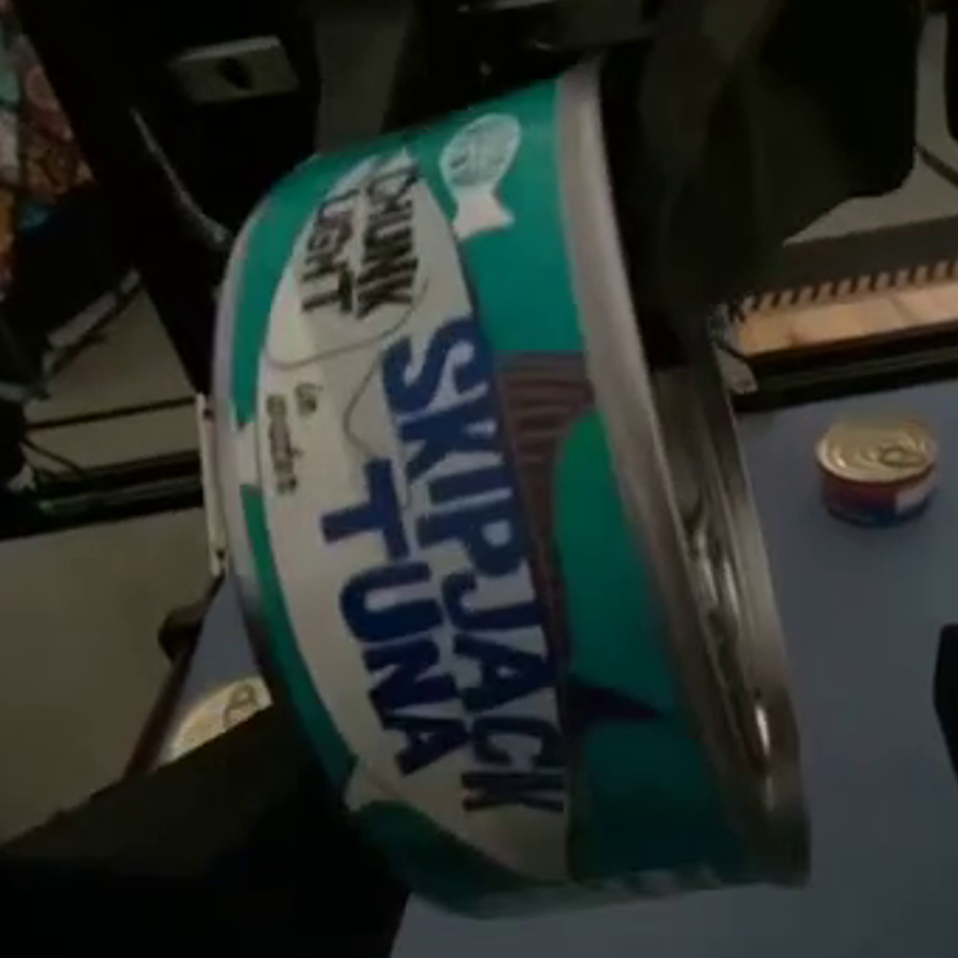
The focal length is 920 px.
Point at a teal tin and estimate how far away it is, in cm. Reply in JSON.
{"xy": [500, 553], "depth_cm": 6.1}
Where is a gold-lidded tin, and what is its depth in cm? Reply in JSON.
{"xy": [874, 452], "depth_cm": 65.3}
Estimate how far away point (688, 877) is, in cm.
7.2
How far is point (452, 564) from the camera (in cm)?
6.2
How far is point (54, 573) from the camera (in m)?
2.279
